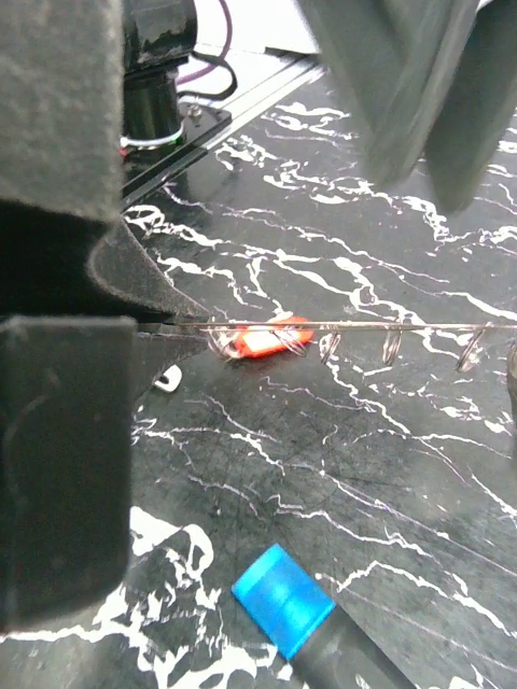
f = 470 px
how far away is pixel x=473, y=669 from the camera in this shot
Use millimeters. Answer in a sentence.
Its depth is about 170mm.

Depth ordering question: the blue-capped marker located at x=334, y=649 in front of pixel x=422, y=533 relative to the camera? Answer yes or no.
Yes

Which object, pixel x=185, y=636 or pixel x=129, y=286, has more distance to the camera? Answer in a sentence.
I think pixel x=185, y=636.

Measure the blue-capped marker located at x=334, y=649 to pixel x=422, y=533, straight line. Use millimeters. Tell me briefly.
67mm or so.

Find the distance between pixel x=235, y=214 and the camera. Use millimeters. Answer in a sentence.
It's about 376mm away.

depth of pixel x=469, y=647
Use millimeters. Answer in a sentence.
Its depth is about 174mm.

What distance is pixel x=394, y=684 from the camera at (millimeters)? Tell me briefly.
Maybe 156mm.

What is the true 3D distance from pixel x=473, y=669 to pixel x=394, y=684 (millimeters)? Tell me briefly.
Just about 36mm.

